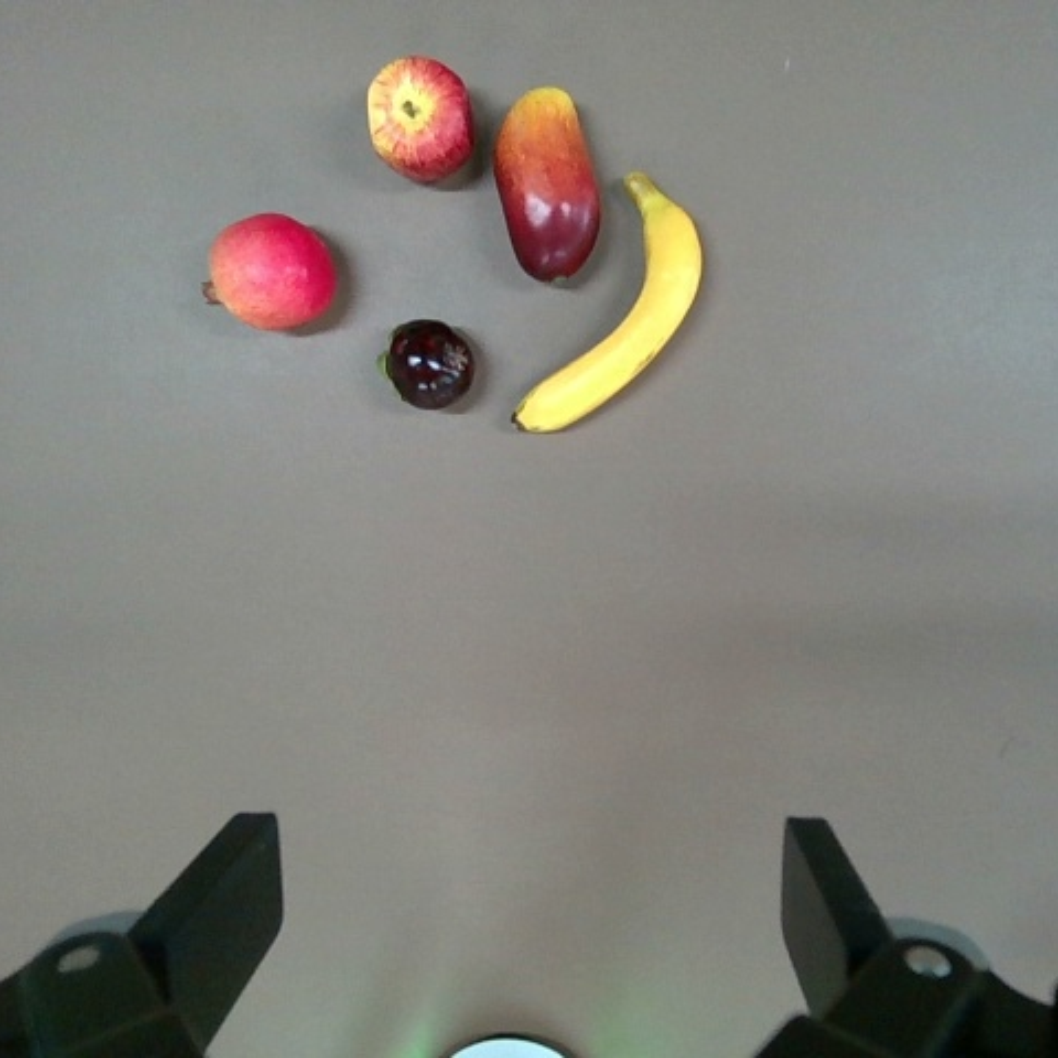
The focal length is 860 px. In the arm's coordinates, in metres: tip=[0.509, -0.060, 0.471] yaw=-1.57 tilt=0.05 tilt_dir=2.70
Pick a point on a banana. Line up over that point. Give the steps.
Banana: at (580, 386)
Spot straight below the gripper: (585, 536)
Gap right in the picture: about 0.001 m
Gap up in the picture: about 0.108 m
Picture right, in the arm's axes = (cos(yaw), sin(yaw)) = (cos(-1.57), sin(-1.57)) = (0.001, -1.000)
Picture up, in the arm's axes = (-sin(yaw), cos(yaw)) = (1.000, 0.001)
Move = gap right * picture right + gap up * picture up = 0.001 * (0.001, -1.000) + 0.108 * (1.000, 0.001) = (0.108, -0.001) m
Target = tip + move = (0.509, -0.060) + (0.108, -0.001) = (0.617, -0.061) m
Length of the move = sqrt(0.108^2 + (-0.001)^2) = 0.108 m
Lined up before the move (within 0.02 m)? 0.108 >= 0.02, so no
